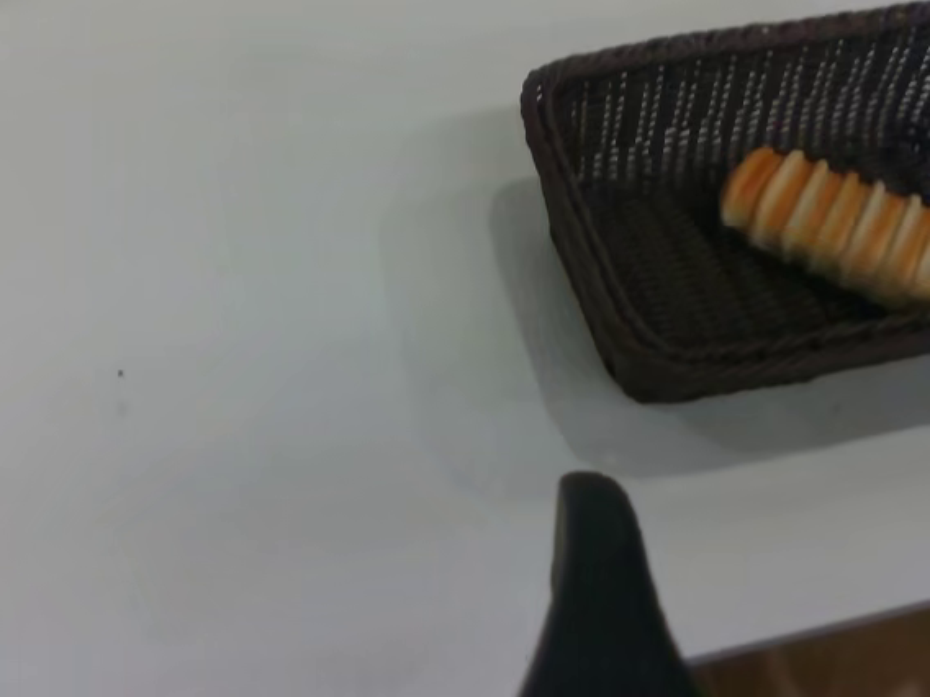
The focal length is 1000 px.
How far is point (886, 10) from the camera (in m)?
0.557
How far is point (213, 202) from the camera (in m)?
0.599
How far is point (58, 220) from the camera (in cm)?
59.1
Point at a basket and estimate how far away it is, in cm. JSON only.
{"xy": [637, 128], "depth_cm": 56.2}
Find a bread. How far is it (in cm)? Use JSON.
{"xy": [858, 234], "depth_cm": 52.0}
